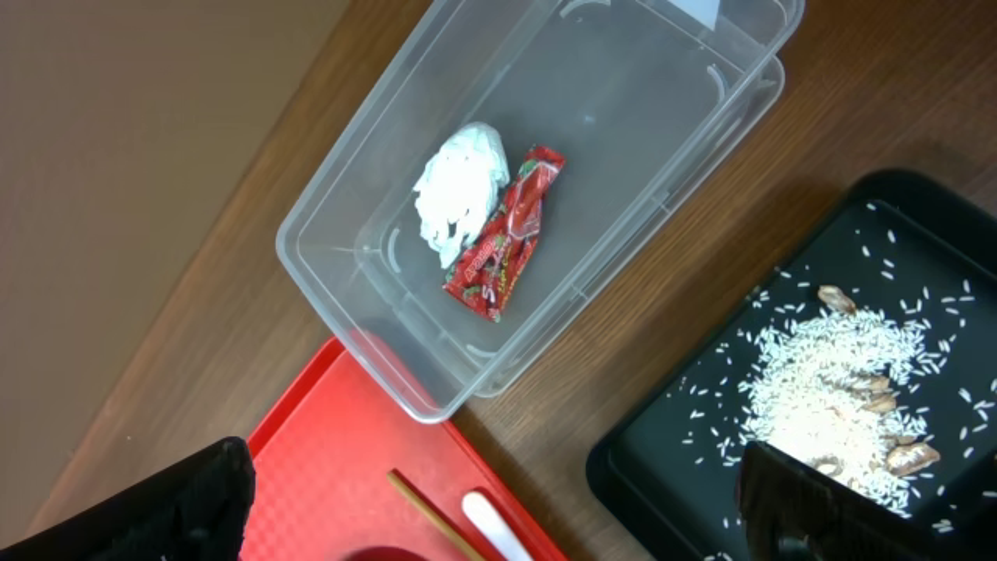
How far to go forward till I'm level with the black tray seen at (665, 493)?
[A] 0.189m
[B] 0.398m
A

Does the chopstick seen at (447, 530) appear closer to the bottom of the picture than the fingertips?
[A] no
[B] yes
B

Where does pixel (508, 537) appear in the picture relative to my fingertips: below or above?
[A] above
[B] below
B

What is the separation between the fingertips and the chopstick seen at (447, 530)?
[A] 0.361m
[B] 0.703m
A

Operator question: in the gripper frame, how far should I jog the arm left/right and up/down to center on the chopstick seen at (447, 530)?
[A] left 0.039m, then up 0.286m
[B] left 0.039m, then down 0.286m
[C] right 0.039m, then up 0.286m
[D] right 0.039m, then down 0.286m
B

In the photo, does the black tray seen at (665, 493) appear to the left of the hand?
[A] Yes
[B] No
B

